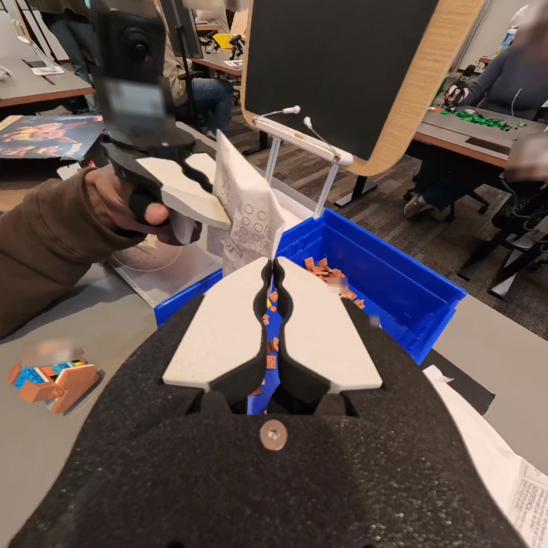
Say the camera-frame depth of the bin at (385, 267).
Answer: 324 millimeters.
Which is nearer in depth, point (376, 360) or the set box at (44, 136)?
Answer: Point (376, 360).
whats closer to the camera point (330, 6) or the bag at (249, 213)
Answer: The bag at (249, 213).
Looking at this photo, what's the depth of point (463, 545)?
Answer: 38 millimeters.
